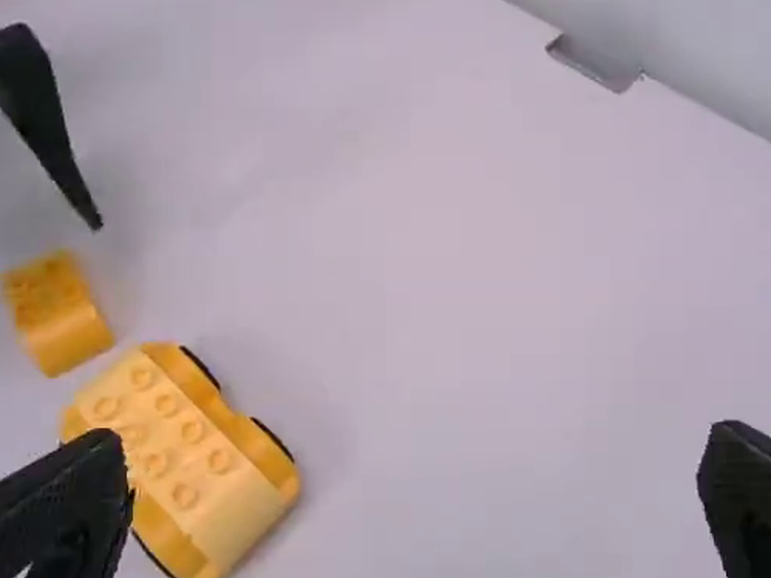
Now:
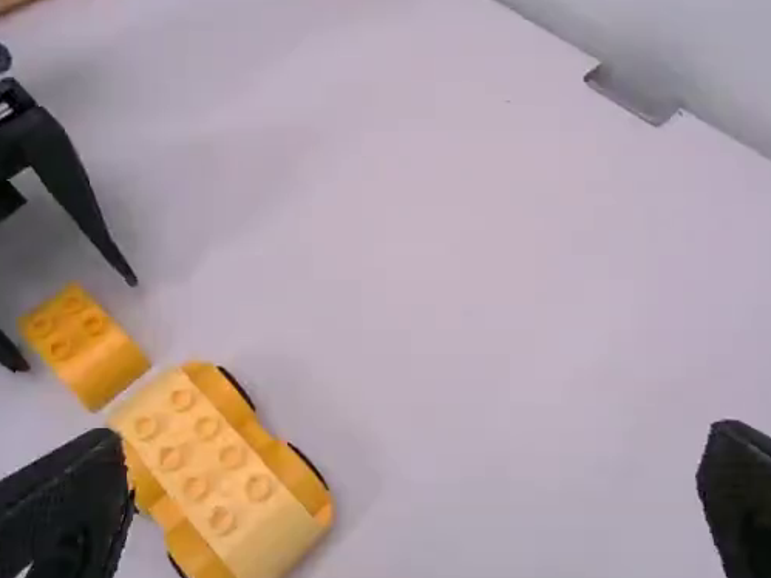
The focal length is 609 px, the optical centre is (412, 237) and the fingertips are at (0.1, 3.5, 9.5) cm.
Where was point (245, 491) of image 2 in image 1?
[207, 466]
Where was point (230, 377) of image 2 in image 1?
[193, 357]
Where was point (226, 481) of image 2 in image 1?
[188, 456]
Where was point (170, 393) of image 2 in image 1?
[131, 373]
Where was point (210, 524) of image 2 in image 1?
[173, 499]
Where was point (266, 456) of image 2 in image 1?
[229, 432]
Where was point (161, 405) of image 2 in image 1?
[121, 385]
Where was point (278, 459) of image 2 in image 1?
[242, 434]
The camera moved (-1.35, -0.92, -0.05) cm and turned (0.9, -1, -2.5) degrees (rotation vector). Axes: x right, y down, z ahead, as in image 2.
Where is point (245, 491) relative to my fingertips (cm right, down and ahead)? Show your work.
Match in image 1: (207, 466)
Lens distortion: small
Corrected for the turn = (207, 466) rotated by (-0.9, 1, 2.5) degrees = (208, 467)
Disparity in x = 208 − 245 = -37 px
Pixels from centre = 208 − 412 = -204 px
Depth = (focal length × move right − pixels from centre × move ahead) ÷ disparity = (609 × (-1.35) − (-204) × (-0.05)) ÷ (-37) = (-822.15 − 10.2) ÷ (-37) = -832.35 ÷ (-37) = 22.5 cm
Right of the camera ≈ -6.3 cm
Down from the camera ≈ 9.5 cm
Offset = (right, down, depth) − fingertips = (-6.3, 9.5, 22.5) − (0.1, 3.5, 9.5) = (-6.4, 6.0, 13.0) cm
Is that point where the fingertips would close? no
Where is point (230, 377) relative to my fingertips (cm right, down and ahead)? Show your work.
Match in image 1: (193, 357)
Lens distortion: small
Corrected for the turn = (193, 357) rotated by (-0.9, 1, 2.5) degrees = (199, 357)
Disparity in x = 199 − 230 = -31 px
Pixels from centre = 199 − 412 = -213 px
Depth = (focal length × move right − pixels from centre × move ahead) ÷ disparity = (609 × (-1.35) − (-213) × (-0.05)) ÷ (-31) = (-822.15 − 10.65) ÷ (-31) = -832.8 ÷ (-31) = 26.9 cm
Right of the camera = (x − centre x) × depth ÷ focal length = (230 − 412) × 26.9 ÷ 609 = -8.0 cm
Down from the camera = (y − centre y) × depth ÷ focal length = (377 − 237) × 26.9 ÷ 609 = 6.2 cm
Offset = (right, down, depth) − fingertips = (-8.0, 6.2, 26.9) − (0.1, 3.5, 9.5) = (-8.1, 2.7, 17.4) cm
Is that point where the fingertips would close? no
